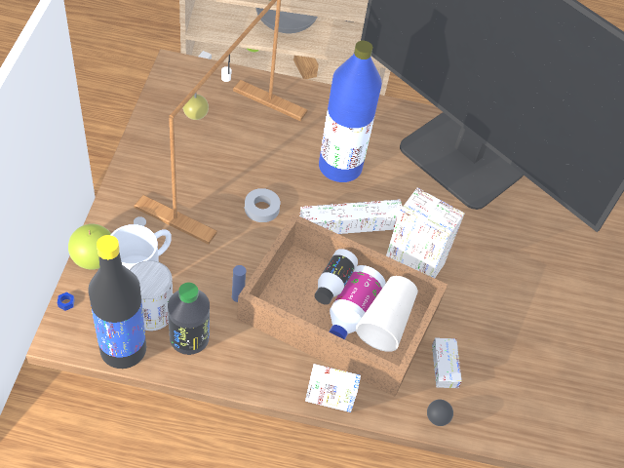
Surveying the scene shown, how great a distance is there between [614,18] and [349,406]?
220.0cm

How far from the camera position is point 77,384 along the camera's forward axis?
205.2 centimetres

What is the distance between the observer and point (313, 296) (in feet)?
5.064

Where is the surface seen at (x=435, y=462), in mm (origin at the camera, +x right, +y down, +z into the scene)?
(287, 532, 2029)

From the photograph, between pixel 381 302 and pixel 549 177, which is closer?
pixel 381 302

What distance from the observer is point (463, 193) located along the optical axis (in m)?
1.711

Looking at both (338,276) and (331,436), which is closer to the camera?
(338,276)

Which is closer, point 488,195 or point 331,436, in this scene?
point 488,195

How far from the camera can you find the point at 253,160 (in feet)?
5.640

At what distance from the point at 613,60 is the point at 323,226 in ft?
1.877

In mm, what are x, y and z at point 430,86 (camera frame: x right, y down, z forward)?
(234, -291, 1721)

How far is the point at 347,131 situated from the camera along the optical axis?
62.64 inches

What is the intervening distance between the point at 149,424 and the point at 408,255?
0.818 m

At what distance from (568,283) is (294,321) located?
0.544m

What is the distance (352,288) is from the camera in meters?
1.489

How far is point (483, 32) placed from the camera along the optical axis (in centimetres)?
154.3

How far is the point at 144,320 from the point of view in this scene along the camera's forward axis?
144.2 cm

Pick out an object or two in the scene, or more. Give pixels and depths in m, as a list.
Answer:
- ball (440, 412): 1.395 m
- box (424, 233): 1.484 m
